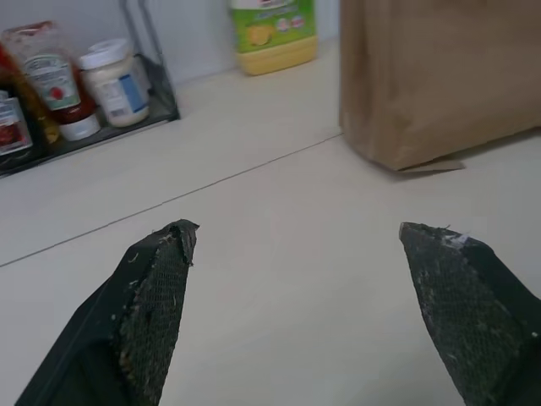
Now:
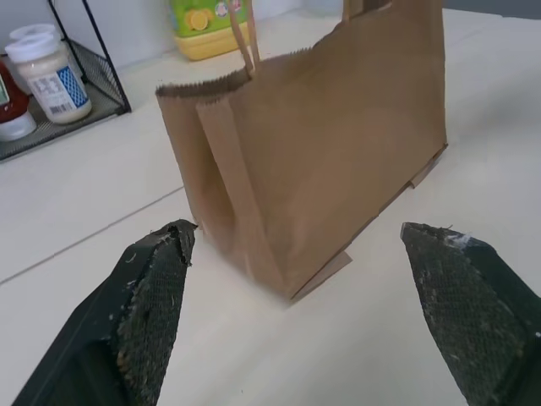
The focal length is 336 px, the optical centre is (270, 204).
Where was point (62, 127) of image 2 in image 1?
[119, 129]
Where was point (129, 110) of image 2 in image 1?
[178, 117]
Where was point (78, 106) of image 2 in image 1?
[134, 111]
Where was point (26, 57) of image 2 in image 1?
[95, 64]
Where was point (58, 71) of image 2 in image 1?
[120, 78]
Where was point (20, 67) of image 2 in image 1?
[89, 73]
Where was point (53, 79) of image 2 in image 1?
[115, 85]
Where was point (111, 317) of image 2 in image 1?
on the gripper
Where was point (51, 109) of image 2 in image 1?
[111, 113]
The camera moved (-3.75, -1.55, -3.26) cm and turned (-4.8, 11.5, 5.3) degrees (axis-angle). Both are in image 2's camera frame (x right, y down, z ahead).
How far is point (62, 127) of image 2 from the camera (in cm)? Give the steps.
In image 1: (119, 129)
Lens distortion: small
With the camera's turn undone = (119, 129) rotated by (4.8, -11.5, -5.3) degrees = (15, 107)
Disparity in x = 15 − 62 = -47 px
Pixels from centre = 15 − 270 = -255 px
Depth = (focal length × move right − pixels from centre × move ahead) ÷ disparity = (336 × (-3.75) − (-255) × (-3.26)) ÷ (-47) = (-1260 − 831.3) ÷ (-47) = -2091.3 ÷ (-47) = 44.5 cm
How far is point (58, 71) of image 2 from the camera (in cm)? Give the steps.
In image 1: (120, 78)
Lens distortion: small
With the camera's turn undone = (120, 78) rotated by (4.8, -11.5, -5.3) degrees = (7, 46)
Disparity in x = 7 − 58 = -51 px
Pixels from centre = 7 − 270 = -263 px
Depth = (focal length × move right − pixels from centre × move ahead) ÷ disparity = (336 × (-3.75) − (-263) × (-3.26)) ÷ (-51) = (-1260 − 857.38) ÷ (-51) = -2117.38 ÷ (-51) = 41.5 cm
